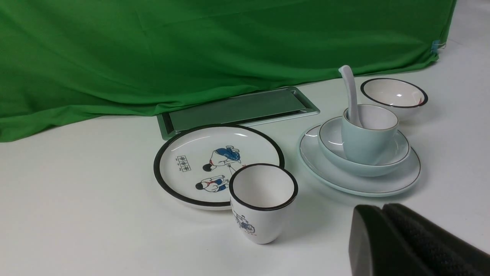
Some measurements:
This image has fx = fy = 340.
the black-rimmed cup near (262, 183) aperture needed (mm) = 67
